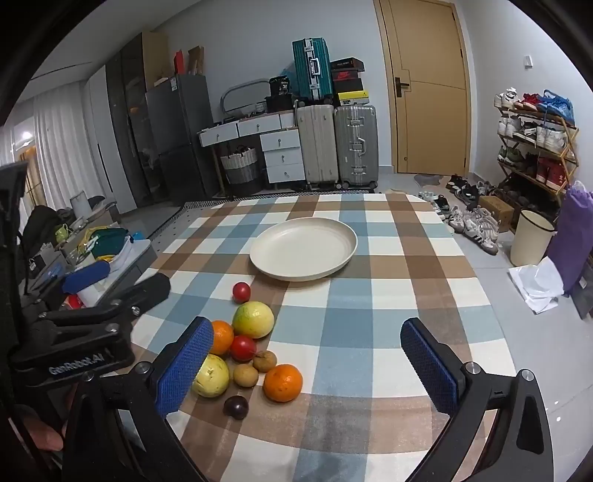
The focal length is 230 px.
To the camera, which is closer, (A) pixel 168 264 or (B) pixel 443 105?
(A) pixel 168 264

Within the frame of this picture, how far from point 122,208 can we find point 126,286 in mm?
2910

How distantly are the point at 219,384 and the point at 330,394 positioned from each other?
0.386 ft

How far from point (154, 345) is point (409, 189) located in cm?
203.4

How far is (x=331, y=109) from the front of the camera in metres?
1.566

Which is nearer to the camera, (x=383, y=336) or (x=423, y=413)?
(x=423, y=413)

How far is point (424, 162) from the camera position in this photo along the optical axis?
6.814ft

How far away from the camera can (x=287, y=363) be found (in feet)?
0.818

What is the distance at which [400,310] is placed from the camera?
0.290 meters

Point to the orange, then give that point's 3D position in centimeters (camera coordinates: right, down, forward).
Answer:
[282,382], at (-2.4, 12.2, 19.7)

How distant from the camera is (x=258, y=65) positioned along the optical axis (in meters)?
1.671

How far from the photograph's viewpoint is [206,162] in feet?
6.729

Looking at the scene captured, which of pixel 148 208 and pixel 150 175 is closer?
pixel 150 175

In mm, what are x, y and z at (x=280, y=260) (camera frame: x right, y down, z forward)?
(-48, 5, 415)

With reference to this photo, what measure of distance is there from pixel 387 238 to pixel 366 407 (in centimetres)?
32.8

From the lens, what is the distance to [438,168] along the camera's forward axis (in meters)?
2.074

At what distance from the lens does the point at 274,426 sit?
185 mm

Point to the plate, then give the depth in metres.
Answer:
(259, 256), 0.417 metres

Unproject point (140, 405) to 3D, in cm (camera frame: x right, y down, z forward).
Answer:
(-5.1, 4.6, 4.4)
